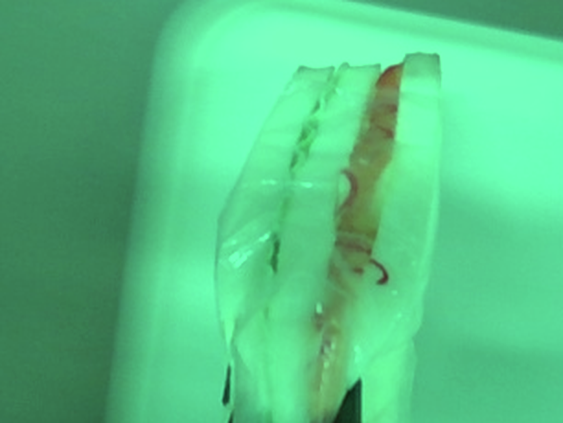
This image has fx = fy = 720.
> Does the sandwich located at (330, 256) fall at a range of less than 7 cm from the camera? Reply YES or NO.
NO.
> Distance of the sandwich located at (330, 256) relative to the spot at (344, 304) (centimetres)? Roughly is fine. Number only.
1
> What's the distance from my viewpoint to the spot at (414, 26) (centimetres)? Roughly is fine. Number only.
26
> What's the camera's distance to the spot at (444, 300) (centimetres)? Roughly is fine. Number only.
28
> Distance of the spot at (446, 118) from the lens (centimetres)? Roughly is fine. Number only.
27
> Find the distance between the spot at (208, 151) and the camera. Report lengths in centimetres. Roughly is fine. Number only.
28
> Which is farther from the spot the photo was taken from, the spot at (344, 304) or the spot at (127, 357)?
spot at (127, 357)
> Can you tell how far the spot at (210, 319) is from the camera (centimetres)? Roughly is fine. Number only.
29
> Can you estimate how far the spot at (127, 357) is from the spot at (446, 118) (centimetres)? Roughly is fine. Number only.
16
